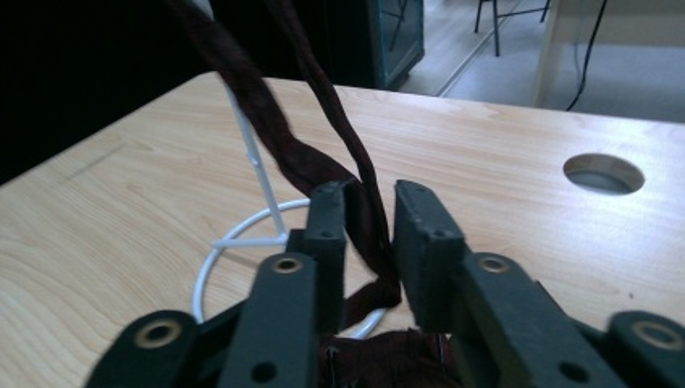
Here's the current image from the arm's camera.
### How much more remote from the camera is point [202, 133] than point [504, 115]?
7.4cm

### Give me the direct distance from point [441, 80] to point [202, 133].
168.4cm

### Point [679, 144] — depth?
26.8cm

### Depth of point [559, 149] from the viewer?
28.6cm

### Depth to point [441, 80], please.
185.1cm

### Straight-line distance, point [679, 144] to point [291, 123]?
33.9cm

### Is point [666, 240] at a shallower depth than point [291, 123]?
Yes

